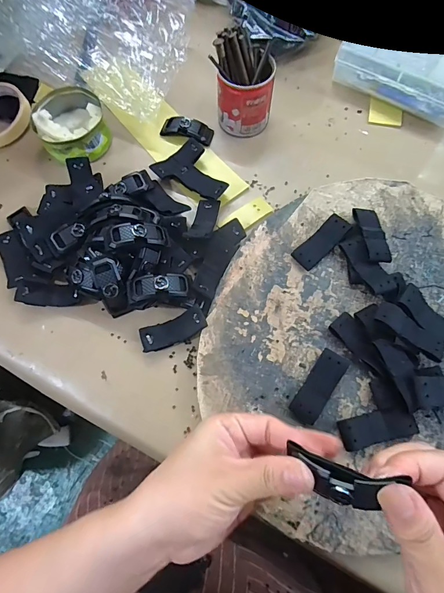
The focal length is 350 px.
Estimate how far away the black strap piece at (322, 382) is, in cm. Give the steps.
Opposite edges: (338, 354), (297, 421)
Actual size: about 7.0 cm
Size in the image = sqrt((338 - 297)^2 + (421 - 354)^2) = 79 px
Depth = focal length * actual size / size in the image = 350 * 7.0 / 79 = 31.0 cm
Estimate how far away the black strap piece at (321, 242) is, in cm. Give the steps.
Opposite edges: (298, 264), (345, 220)
Actual size: about 6.6 cm
Size in the image = sqrt((345 - 298)^2 + (264 - 220)^2) = 64 px
Depth = focal length * actual size / size in the image = 350 * 6.6 / 64 = 36.1 cm
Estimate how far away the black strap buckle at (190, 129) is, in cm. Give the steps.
Opposite edges: (163, 124), (213, 135)
Actual size: about 6.4 cm
Size in the image = sqrt((213 - 163)^2 + (135 - 124)^2) = 51 px
Depth = focal length * actual size / size in the image = 350 * 6.4 / 51 = 43.9 cm
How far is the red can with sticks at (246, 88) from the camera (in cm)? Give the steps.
Opposite edges: (235, 26), (252, 137)
Actual size: about 13.1 cm
Size in the image = sqrt((252 - 235)^2 + (137 - 26)^2) = 112 px
Depth = focal length * actual size / size in the image = 350 * 13.1 / 112 = 40.9 cm
